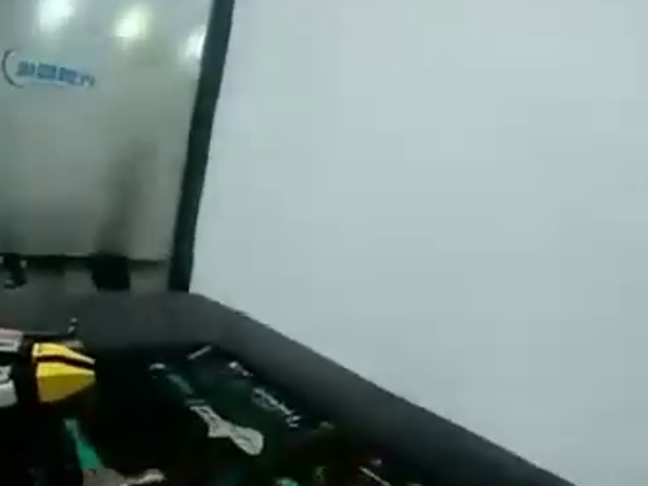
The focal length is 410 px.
Is the surface at <521, 334> nearer to the point the photo was taken from than the surface at <222, 290>? Return a boolean.
true
Could you work out the distance between the surface at <324, 33> and the surface at <197, 128>? Report lengths in centimeters.
45.9 centimeters
Let me know the depth of the surface at <197, 128>. Report lengths in centimeters.
107.1 centimeters
Range to the surface at <336, 348>? Report lengths in centimeters.
75.5 centimeters
Tell me how far into the scene the surface at <394, 280> sits, measured from the camera. Report lengths in centimeters.
69.3 centimeters
How far back from the lens is the surface at <481, 296>? Report lengths in centimeters.
58.9 centimeters
For this image, determine the depth of the surface at <324, 33>. Report lengths in centimeters.
82.4 centimeters
